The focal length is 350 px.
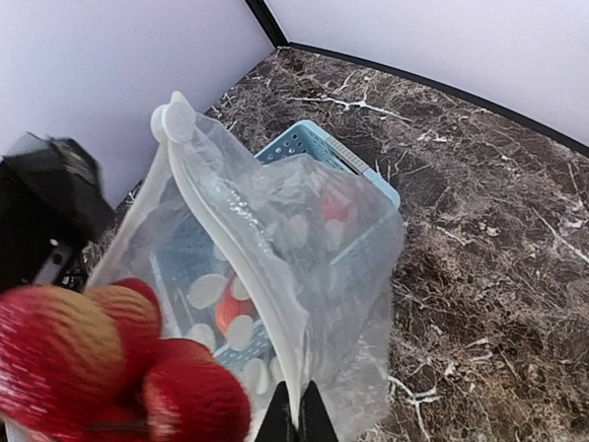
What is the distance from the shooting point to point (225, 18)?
0.720 metres

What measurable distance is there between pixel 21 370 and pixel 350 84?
0.625 metres

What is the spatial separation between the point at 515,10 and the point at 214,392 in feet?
1.525

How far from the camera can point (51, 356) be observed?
0.220 feet

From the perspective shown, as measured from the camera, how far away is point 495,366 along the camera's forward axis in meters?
0.290

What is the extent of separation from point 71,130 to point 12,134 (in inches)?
5.40

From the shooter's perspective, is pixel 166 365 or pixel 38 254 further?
pixel 38 254

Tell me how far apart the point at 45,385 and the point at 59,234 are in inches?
4.55

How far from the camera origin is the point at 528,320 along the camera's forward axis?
0.968 feet

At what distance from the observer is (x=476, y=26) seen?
1.215ft

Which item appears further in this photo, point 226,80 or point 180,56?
point 226,80

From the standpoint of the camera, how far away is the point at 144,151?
76.8 centimetres

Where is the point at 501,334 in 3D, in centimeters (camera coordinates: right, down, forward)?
(21.4, 11.7, 30.3)

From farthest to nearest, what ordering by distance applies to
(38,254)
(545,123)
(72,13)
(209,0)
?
(209,0), (72,13), (545,123), (38,254)

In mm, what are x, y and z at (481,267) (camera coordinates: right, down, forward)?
(208, 52, 347)

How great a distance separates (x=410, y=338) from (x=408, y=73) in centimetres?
44.8

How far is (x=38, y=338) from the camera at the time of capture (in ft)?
0.216

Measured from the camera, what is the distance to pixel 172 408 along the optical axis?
8.1 centimetres

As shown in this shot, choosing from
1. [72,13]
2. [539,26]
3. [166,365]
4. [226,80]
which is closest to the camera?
[166,365]

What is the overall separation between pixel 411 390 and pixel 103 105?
0.765 meters

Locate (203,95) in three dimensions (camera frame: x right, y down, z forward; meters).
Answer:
(-0.223, -0.305, 0.792)

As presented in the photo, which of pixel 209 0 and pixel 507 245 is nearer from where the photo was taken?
pixel 507 245

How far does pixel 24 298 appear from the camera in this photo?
0.223 ft
